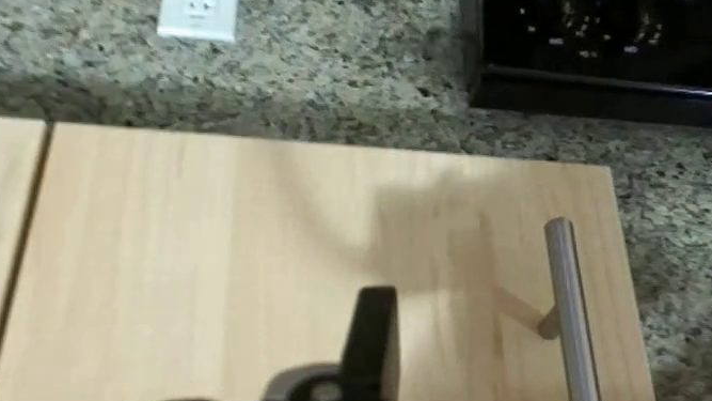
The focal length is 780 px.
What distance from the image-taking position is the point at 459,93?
0.779 meters

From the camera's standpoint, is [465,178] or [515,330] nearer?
[515,330]

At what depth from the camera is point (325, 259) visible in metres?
0.329

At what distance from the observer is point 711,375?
646 millimetres

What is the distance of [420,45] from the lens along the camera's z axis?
0.806 m

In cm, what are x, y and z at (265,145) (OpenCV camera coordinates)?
(-3.9, -2.4, 35.5)

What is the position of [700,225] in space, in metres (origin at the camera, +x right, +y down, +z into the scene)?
(0.336, 0.023, 0.726)

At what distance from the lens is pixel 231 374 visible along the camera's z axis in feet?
0.981

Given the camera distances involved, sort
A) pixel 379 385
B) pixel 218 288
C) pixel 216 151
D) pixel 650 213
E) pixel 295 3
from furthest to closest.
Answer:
pixel 295 3 > pixel 650 213 > pixel 216 151 > pixel 218 288 > pixel 379 385

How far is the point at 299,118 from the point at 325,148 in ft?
1.281

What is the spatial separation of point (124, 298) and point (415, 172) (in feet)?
0.440

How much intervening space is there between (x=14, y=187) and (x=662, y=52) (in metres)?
0.593

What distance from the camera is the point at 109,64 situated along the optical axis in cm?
75.4

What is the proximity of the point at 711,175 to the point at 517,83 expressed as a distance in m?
0.232

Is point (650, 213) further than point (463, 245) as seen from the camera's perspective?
Yes

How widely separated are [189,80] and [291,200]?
0.444 meters

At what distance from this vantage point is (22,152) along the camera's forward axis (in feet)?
1.104

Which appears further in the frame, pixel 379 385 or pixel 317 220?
pixel 317 220

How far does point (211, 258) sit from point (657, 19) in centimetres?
57.1

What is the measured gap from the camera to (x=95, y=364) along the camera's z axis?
29.5cm

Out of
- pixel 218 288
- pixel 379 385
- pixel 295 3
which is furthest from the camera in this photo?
pixel 295 3

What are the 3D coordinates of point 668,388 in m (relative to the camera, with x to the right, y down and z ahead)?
(0.267, 0.161, 0.635)

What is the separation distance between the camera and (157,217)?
12.96 inches
